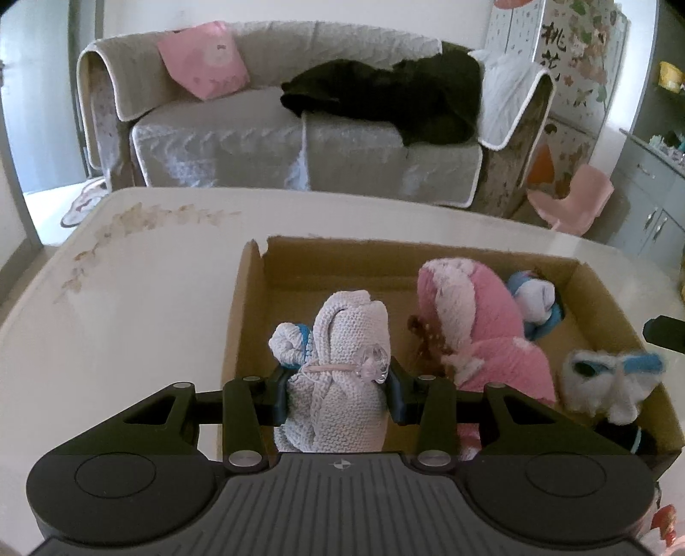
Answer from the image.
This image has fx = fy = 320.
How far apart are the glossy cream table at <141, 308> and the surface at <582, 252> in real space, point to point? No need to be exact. approx. 55 cm
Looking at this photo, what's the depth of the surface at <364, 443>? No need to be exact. approx. 11 cm
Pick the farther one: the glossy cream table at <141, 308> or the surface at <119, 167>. the surface at <119, 167>
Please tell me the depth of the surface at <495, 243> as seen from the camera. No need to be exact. approx. 35 cm
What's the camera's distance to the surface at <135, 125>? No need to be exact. approx. 78 cm
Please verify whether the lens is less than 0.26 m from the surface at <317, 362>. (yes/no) yes
